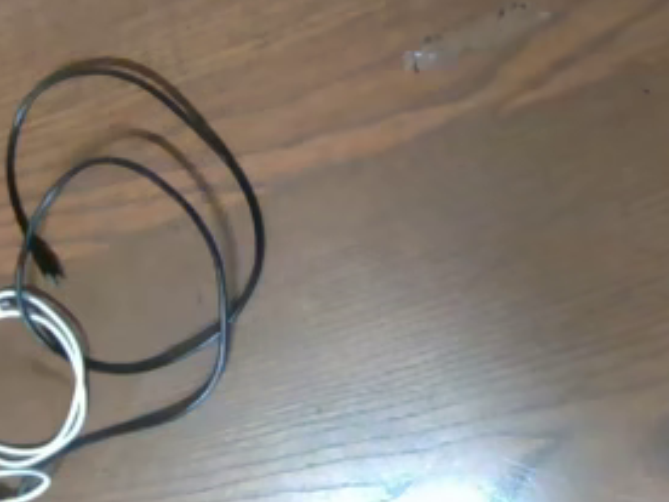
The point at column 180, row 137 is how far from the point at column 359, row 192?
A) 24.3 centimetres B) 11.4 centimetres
B
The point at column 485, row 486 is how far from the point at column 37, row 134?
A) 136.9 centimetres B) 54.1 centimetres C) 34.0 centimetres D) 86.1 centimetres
C
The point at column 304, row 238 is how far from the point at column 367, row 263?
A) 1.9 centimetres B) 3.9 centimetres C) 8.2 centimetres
B
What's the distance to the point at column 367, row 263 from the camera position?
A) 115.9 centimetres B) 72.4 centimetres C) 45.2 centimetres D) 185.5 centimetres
C
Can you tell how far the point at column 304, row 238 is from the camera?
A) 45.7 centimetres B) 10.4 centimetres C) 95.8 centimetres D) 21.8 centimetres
A
